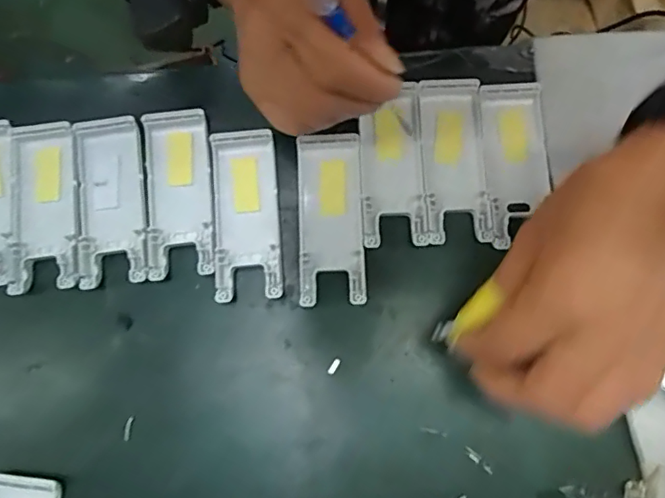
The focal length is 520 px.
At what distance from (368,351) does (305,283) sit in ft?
0.18

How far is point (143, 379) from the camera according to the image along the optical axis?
0.31 metres

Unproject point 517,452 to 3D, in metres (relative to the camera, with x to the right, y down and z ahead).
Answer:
(0.104, 0.114, 0.296)

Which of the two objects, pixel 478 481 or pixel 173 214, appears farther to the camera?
pixel 173 214

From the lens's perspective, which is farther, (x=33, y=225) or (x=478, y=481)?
(x=33, y=225)

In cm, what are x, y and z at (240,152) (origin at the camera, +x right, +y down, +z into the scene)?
(-5.8, -6.1, 33.2)

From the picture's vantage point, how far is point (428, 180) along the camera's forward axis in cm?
32.6

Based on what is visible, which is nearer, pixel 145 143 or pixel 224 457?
pixel 224 457

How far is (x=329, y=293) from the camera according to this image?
31.7 centimetres

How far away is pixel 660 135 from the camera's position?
21.9cm

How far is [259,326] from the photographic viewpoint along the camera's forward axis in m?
0.32

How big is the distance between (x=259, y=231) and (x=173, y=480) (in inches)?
5.91

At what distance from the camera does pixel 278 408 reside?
0.31 meters

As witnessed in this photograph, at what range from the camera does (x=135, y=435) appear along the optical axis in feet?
1.01

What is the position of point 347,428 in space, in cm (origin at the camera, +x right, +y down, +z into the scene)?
(0.9, 10.3, 30.5)

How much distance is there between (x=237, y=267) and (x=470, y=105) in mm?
179

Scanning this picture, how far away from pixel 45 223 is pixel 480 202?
0.27m

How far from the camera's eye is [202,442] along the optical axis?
0.30 metres

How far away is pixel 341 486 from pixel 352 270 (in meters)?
0.12

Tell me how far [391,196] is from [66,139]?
0.21m

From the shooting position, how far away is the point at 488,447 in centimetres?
29.8
